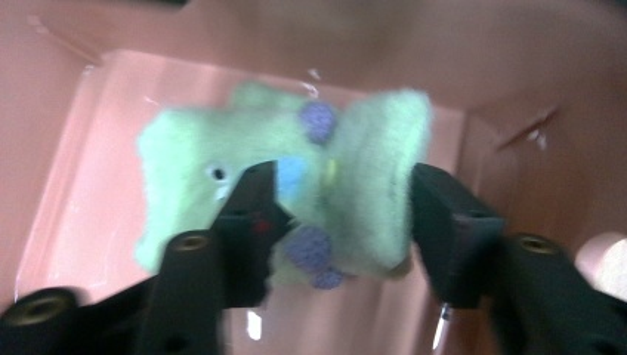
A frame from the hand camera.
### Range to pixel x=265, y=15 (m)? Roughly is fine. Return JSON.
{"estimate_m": 0.12}

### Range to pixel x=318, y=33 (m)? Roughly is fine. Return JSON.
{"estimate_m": 0.12}

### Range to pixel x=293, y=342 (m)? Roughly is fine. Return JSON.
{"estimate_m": 0.15}

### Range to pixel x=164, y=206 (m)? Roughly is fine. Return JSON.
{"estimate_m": 0.11}

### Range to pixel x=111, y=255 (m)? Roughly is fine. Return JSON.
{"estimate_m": 0.18}

